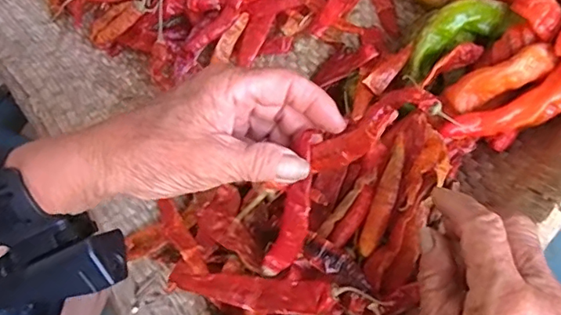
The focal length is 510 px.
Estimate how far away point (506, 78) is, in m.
0.366
